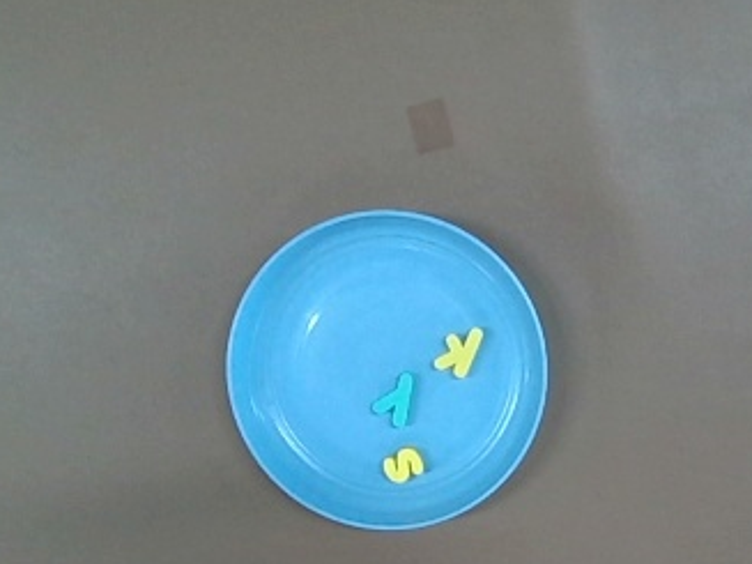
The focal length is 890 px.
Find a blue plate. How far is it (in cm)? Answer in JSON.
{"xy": [295, 390], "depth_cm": 57.1}
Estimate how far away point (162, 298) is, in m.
0.567
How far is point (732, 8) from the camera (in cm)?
54.0
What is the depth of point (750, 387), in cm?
57.4
